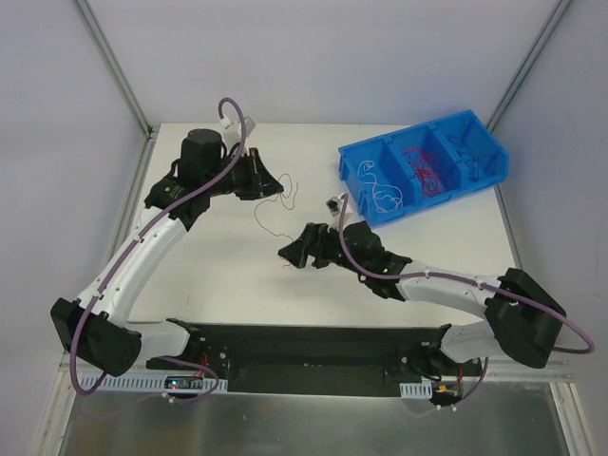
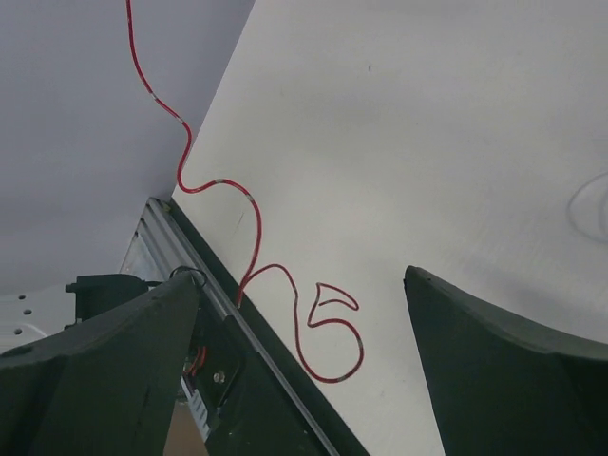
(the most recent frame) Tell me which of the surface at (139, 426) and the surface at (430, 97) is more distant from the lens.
the surface at (430, 97)
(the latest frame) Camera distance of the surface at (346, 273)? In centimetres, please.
roughly 32.4 cm
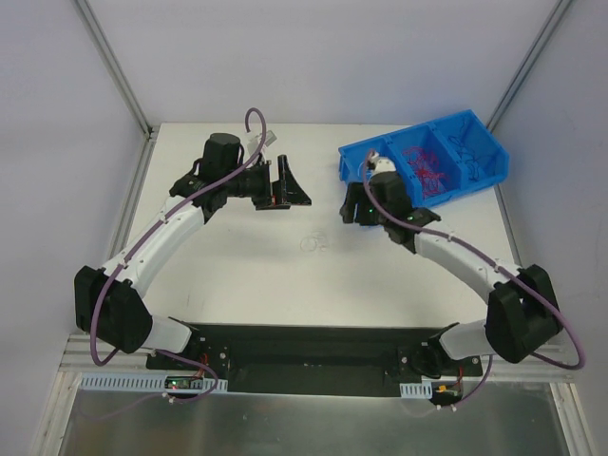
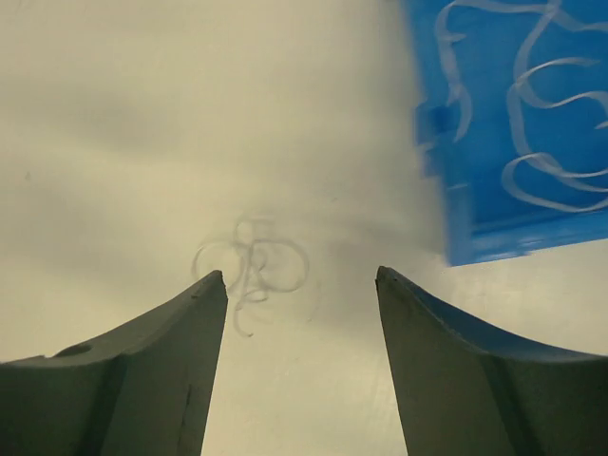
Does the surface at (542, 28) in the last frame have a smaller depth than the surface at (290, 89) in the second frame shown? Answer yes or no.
yes
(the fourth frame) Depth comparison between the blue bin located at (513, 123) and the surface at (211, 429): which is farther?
the surface at (211, 429)
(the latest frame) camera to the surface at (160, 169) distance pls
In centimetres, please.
roughly 32.5 cm
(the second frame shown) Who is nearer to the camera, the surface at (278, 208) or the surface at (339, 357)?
the surface at (339, 357)
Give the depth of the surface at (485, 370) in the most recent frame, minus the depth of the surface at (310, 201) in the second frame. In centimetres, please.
-31.2 cm
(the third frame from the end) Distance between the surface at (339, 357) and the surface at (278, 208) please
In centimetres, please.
roughly 17.3 cm
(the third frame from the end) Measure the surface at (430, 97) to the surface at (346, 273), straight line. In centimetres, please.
roughly 16.1 cm
